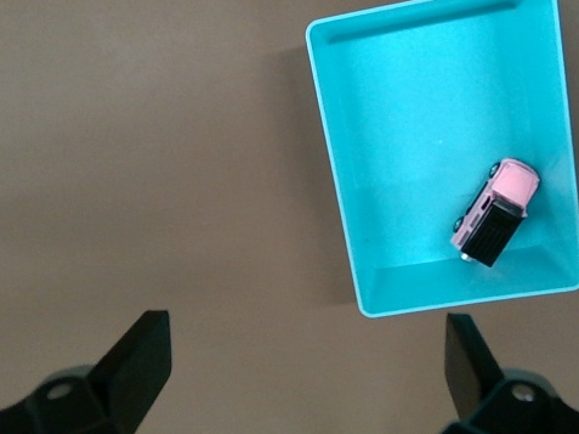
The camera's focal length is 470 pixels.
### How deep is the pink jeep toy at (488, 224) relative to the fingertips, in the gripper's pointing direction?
0.344 meters

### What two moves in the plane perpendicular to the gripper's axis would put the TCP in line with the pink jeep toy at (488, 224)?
0.172 meters to the right / 0.059 meters down

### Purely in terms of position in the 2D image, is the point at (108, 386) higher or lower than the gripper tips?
lower

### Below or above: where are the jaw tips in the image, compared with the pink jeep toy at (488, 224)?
below

